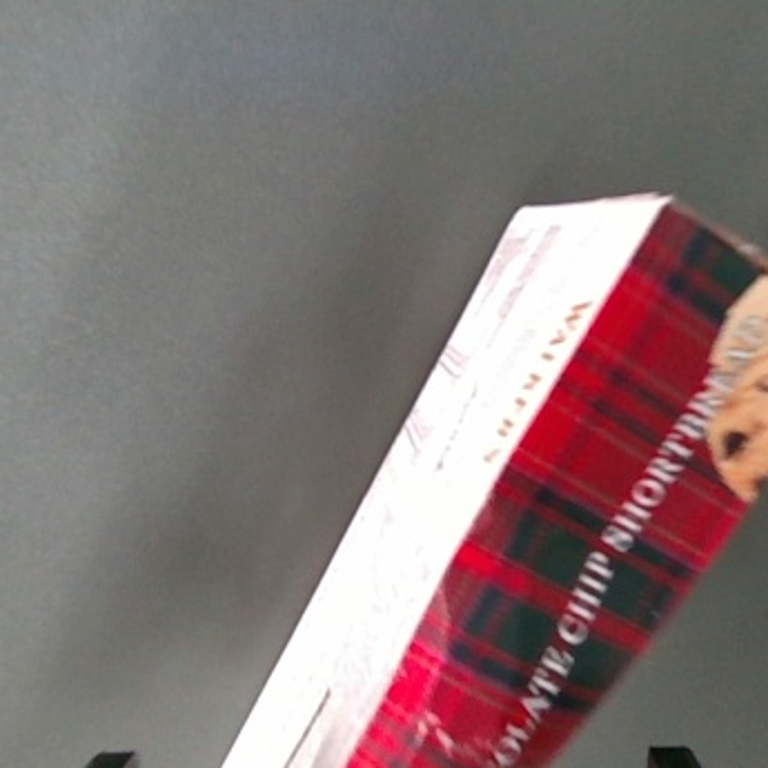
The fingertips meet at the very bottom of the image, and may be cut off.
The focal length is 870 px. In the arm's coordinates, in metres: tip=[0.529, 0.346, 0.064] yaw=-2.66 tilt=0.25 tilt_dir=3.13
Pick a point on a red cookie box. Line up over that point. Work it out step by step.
Red cookie box: pixel (559, 619)
Going straight down, the gripper lands at: (387, 751)
Offset right in the image ~ 0.020 m
Offset up in the image ~ 0.041 m
Image right, in the arm's axes = (cos(yaw), sin(yaw)) = (cos(-2.66), sin(-2.66)) = (-0.886, -0.463)
Image up, in the arm's axes = (-sin(yaw), cos(yaw)) = (0.463, -0.886)
Move = offset right * image right + offset up * image up = 0.020 * (-0.886, -0.463) + 0.041 * (0.463, -0.886) = (0.001, -0.046) m
New position = tip + move = (0.529, 0.346) + (0.001, -0.046) = (0.530, 0.300) m
Length of the move = sqrt(0.001**2 + (-0.046)**2) = 0.046 m
Lined up before the move (within 0.02 m)? 0.046 >= 0.02, so no
